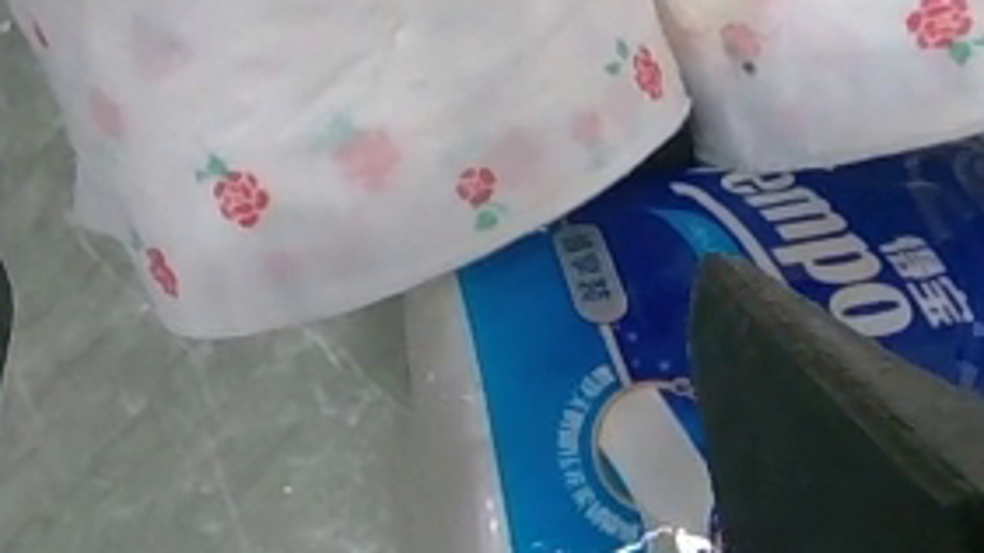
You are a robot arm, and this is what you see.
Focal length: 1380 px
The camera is 0.305 metres above the work surface.
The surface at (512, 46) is 0.101 metres above the work surface.
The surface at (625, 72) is 0.090 metres above the work surface.
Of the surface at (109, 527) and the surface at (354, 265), the surface at (354, 265) is higher.
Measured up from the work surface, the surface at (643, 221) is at 0.073 metres.
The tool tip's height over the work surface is 0.160 metres.
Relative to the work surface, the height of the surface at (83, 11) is 0.096 metres.
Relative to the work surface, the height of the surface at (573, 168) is 0.101 metres.
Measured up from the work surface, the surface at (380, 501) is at 0.000 metres.
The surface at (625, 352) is 0.095 metres above the work surface.
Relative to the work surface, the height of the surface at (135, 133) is 0.094 metres.
